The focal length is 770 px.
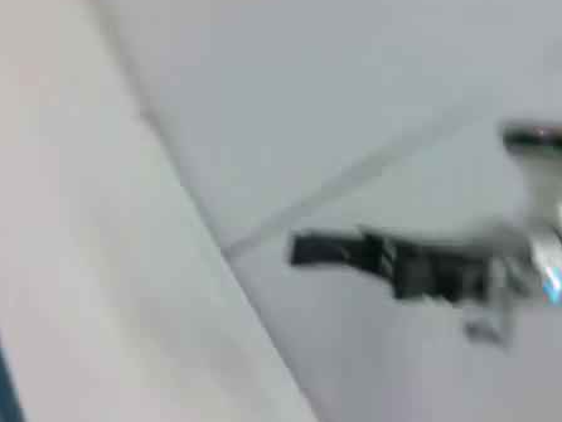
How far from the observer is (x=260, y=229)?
0.850 metres

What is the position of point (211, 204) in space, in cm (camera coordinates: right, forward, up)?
(-7.9, 86.2, 0.7)

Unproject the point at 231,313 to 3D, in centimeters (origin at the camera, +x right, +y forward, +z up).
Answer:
(-4.8, 74.4, -9.9)

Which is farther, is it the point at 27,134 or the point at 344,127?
the point at 344,127

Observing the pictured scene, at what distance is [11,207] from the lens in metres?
0.444

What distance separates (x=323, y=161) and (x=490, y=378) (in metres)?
0.287

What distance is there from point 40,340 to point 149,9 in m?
0.591

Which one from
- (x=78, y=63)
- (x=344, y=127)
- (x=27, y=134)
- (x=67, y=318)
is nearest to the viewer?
(x=67, y=318)

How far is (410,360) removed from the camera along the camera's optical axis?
2.642 ft

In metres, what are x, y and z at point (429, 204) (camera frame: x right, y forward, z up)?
(0.156, 0.808, 0.007)

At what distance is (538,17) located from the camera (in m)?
0.789

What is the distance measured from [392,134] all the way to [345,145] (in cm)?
5.2

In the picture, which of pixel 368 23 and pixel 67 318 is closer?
pixel 67 318

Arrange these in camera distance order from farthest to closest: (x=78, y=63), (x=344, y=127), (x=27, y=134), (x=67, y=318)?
(x=344, y=127), (x=78, y=63), (x=27, y=134), (x=67, y=318)

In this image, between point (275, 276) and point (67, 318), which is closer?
point (67, 318)

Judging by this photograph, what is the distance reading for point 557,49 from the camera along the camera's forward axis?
2.574 feet

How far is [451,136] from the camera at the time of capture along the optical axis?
80.6 centimetres

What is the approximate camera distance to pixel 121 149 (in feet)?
2.242

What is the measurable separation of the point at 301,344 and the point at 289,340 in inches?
0.57

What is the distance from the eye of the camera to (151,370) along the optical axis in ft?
1.669

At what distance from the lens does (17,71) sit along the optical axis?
54.5 centimetres

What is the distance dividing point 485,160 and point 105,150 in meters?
0.391

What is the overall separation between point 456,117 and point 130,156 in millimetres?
342
